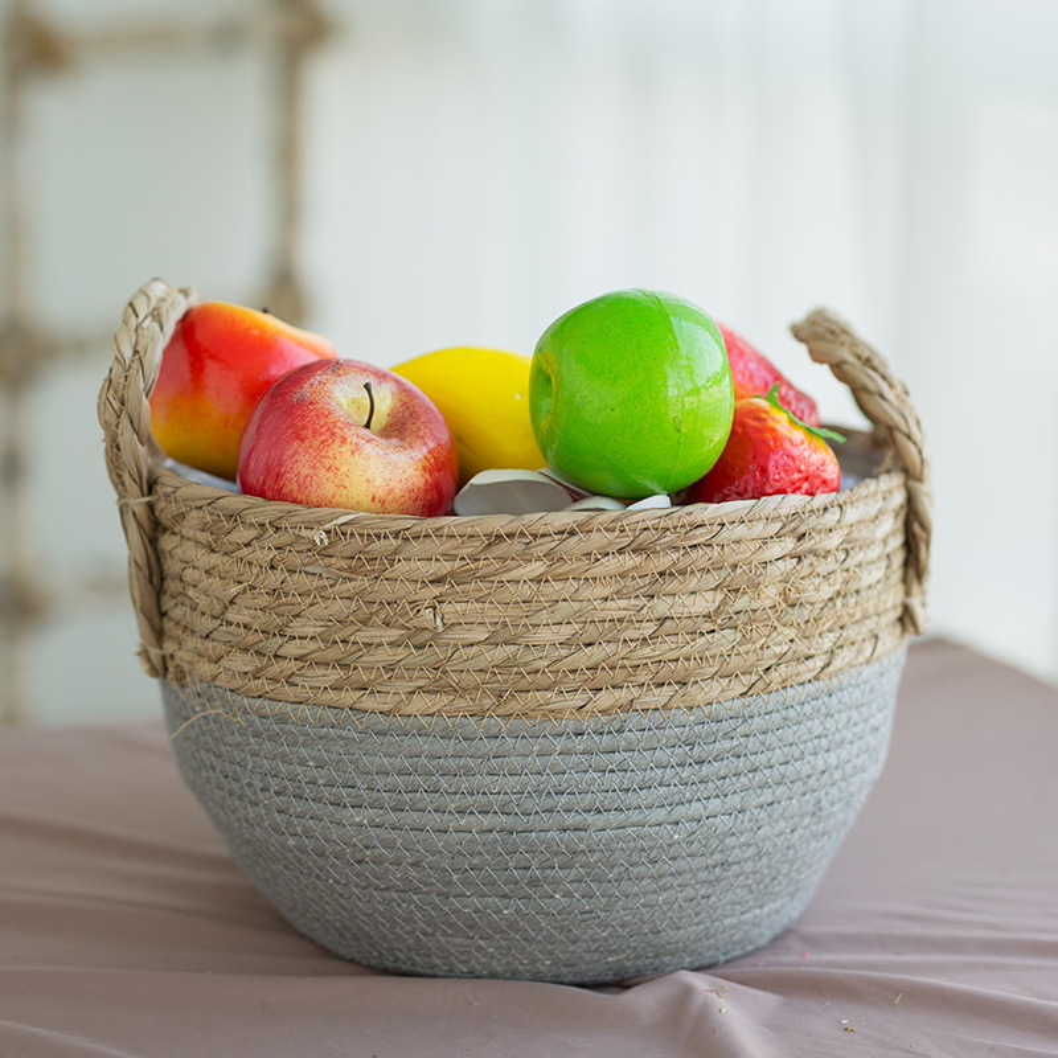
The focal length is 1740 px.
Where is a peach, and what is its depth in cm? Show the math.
Position in the image: (222, 380)
Edge pixels: (164, 451), (273, 316)
Size in the image = √((273 - 164)² + (451 - 316)²) = 174 px
Actual size ≈ 6.7 cm
Depth = focal length × actual size / size in the image = 1740 × 6.7 / 174 = 67.0 cm
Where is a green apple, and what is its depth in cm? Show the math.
Position in the image: (632, 393)
Edge pixels: (577, 483), (691, 303)
Size in the image = √((691 - 577)² + (483 - 303)²) = 213 px
Actual size ≈ 7.2 cm
Depth = focal length × actual size / size in the image = 1740 × 7.2 / 213 = 58.8 cm
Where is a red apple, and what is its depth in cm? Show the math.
Position in the image: (349, 442)
Edge pixels: (246, 426), (458, 460)
Size in the image = √((458 - 246)² + (460 - 426)²) = 215 px
Actual size ≈ 7.4 cm
Depth = focal length × actual size / size in the image = 1740 × 7.4 / 215 = 59.9 cm
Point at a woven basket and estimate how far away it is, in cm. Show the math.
Position in the image: (529, 697)
Edge pixels: (146, 664), (886, 710)
Size in the image = √((886 - 146)² + (710 - 664)²) = 741 px
Actual size ≈ 24.8 cm
Depth = focal length × actual size / size in the image = 1740 × 24.8 / 741 = 58.2 cm
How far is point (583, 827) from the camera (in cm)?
57.2
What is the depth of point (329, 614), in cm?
56.4
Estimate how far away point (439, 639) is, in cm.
55.6
